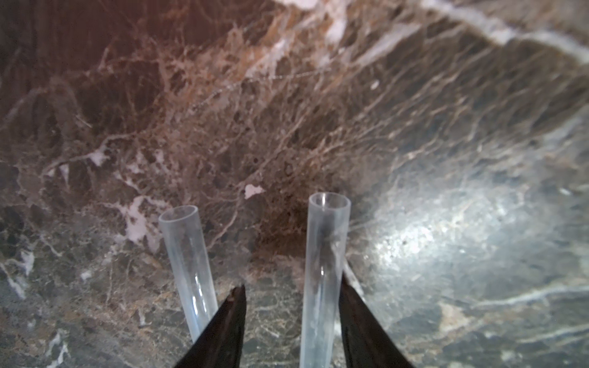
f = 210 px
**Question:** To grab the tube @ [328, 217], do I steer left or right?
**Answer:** right

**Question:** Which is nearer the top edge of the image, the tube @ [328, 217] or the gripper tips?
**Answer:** the tube @ [328, 217]

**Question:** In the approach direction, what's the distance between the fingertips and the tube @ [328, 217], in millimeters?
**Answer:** around 7 millimeters

